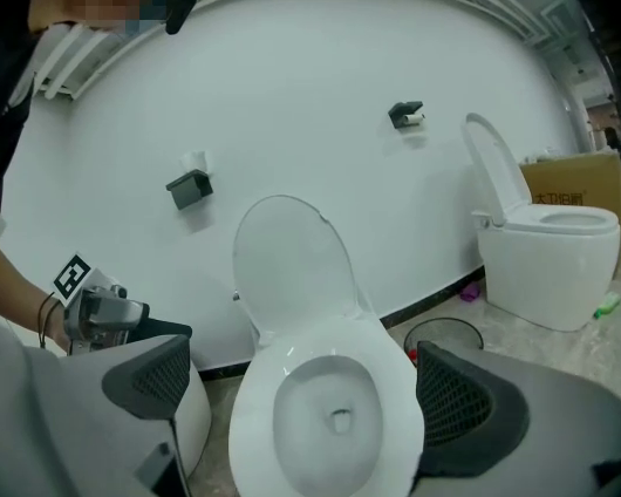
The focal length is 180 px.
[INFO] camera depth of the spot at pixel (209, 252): 0.793 m.
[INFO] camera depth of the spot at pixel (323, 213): 0.819 m.
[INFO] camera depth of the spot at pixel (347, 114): 0.764 m.
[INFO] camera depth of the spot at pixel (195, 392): 0.531 m.
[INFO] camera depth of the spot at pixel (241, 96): 0.703 m.
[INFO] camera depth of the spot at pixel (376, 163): 0.809 m.
